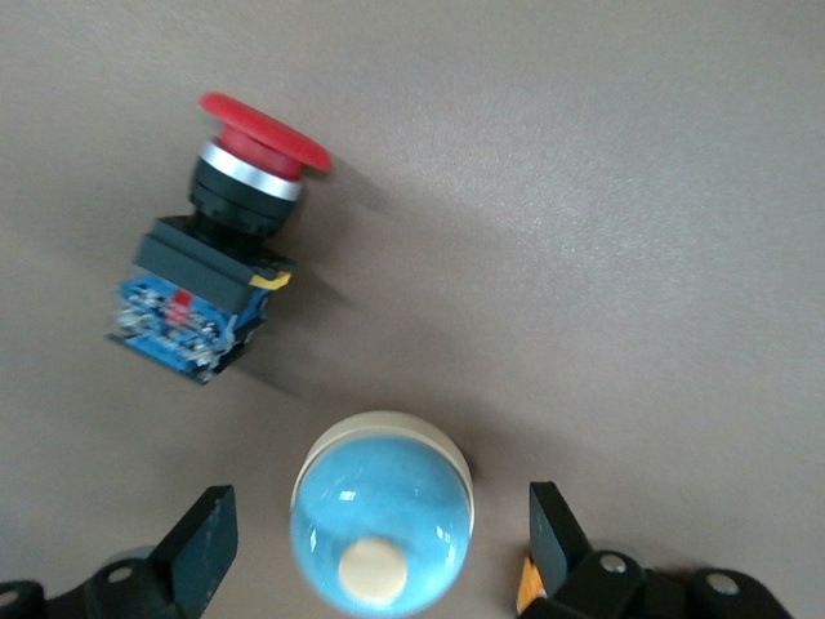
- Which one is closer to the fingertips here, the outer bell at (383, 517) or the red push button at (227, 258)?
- Pretty sure it's the outer bell.
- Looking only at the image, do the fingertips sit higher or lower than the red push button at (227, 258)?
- The fingertips are lower in the image.
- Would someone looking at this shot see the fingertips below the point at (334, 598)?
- No.
